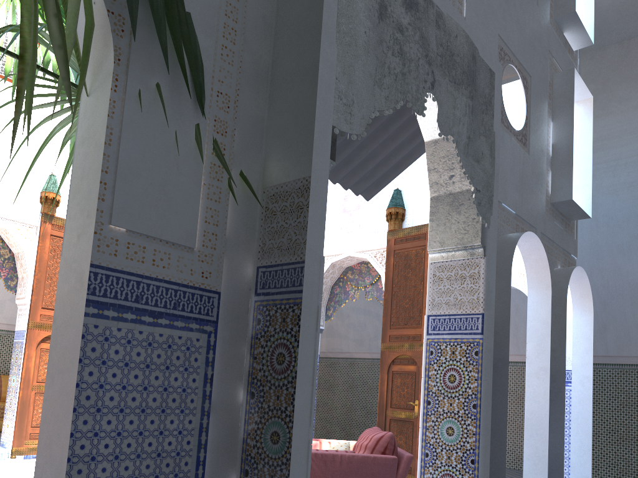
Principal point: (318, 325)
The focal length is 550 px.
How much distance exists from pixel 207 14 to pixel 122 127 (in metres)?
0.49

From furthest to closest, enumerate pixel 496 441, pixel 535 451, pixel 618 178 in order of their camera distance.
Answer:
pixel 618 178 → pixel 535 451 → pixel 496 441

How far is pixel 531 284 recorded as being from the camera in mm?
3498

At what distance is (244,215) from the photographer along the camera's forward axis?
171cm

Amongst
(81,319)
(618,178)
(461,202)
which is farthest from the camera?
(618,178)

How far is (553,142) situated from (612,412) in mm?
3517

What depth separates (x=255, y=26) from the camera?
177cm

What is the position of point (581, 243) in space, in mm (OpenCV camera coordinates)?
(3142, -983, 6529)

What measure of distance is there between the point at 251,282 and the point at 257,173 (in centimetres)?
35

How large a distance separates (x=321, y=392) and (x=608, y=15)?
6223 mm

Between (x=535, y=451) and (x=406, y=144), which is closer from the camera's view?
(x=406, y=144)

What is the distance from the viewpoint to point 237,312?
5.51ft

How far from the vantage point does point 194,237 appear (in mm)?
1542

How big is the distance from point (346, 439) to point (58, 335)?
747 centimetres

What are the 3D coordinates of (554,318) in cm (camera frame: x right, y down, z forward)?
(159, -5, 369)

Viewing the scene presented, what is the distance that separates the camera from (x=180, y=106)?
1.52m

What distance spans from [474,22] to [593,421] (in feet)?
15.7

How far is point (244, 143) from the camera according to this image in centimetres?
172

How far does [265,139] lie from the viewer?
178 centimetres

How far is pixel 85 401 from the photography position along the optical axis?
1.30m

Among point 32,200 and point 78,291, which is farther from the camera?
point 32,200

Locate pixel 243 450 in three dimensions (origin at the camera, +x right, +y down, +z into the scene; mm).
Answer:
(-228, 383, 1660)

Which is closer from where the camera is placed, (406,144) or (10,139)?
(406,144)
